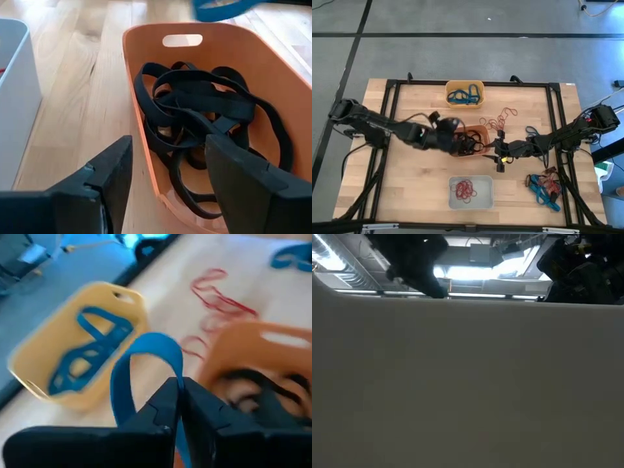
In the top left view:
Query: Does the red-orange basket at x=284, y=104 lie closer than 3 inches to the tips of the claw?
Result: nope
